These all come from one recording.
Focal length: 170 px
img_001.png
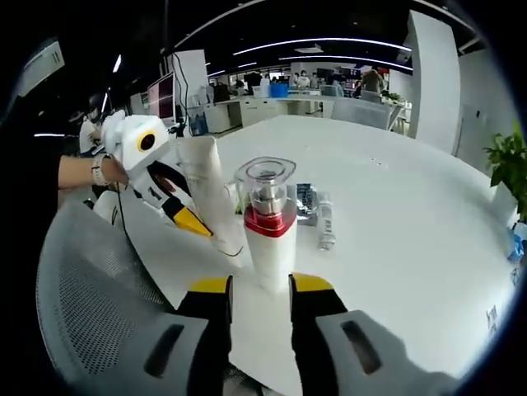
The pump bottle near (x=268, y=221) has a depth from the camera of 12.9 cm.
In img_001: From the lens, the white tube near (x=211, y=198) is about 16.7 cm away.
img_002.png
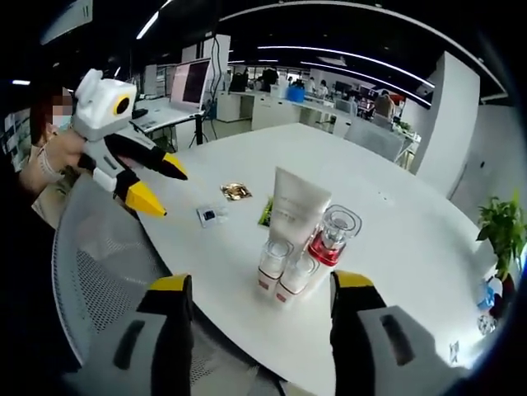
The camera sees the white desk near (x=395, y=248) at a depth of 32.2 cm.
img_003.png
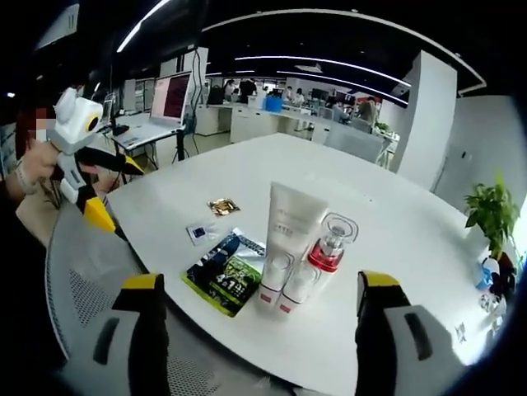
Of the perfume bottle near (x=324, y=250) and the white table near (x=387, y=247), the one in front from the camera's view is the perfume bottle.
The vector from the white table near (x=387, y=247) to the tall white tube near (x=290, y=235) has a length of 34.5 cm.
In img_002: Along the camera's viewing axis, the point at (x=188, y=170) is 50.3 cm out.
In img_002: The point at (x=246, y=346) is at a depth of 16.9 cm.
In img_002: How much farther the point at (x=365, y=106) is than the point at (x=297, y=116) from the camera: 78.3 cm.
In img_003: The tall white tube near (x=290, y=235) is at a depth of 17.5 cm.
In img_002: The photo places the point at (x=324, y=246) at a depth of 15.9 cm.
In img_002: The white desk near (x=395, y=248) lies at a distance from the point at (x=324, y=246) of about 32.5 cm.
